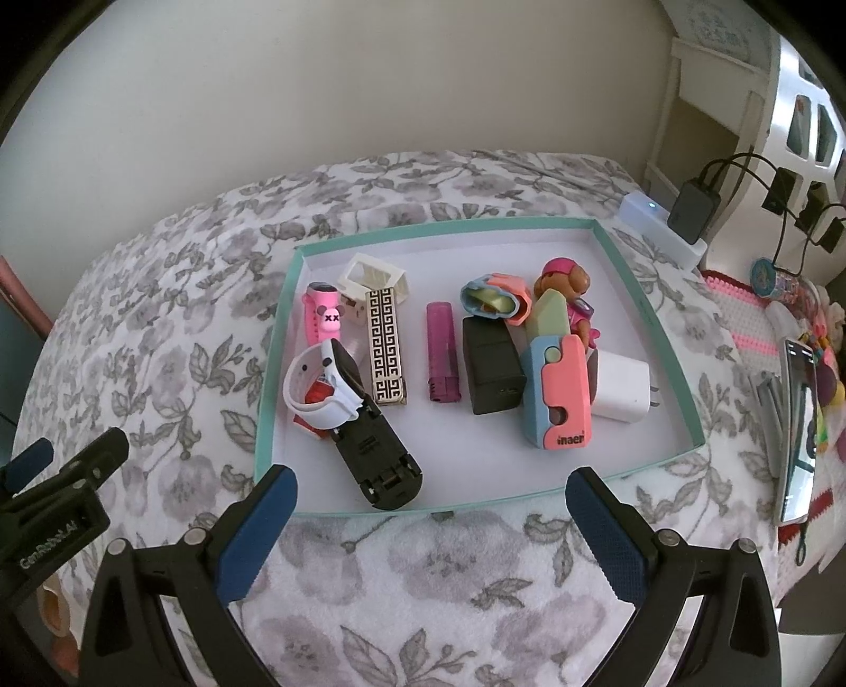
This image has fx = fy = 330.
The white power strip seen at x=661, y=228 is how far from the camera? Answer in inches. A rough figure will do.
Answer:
Roughly 11 in.
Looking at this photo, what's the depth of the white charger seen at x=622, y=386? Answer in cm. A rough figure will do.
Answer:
About 18 cm from the camera.
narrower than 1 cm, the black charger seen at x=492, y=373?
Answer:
no
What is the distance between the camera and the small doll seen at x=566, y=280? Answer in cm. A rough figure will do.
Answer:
I'd estimate 22 cm.
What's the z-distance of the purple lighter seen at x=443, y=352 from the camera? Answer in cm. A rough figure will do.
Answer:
That's 22 cm.
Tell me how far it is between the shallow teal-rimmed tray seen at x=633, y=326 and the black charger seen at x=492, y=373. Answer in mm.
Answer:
I get 152 mm.
